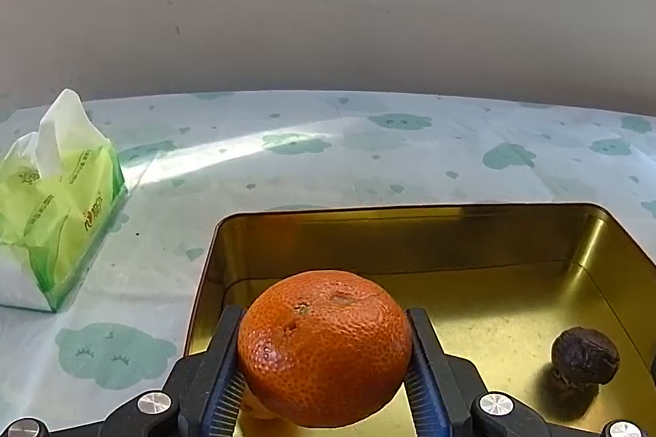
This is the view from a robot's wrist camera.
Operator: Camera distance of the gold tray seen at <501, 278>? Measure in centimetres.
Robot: 26.4 cm
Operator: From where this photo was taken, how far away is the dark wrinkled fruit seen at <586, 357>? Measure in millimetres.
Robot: 178 mm
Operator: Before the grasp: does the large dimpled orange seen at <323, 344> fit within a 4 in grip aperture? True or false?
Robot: true
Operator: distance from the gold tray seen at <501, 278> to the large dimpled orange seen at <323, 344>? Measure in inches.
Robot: 8.2 in
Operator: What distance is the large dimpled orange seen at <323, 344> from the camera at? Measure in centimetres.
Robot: 9.0 cm
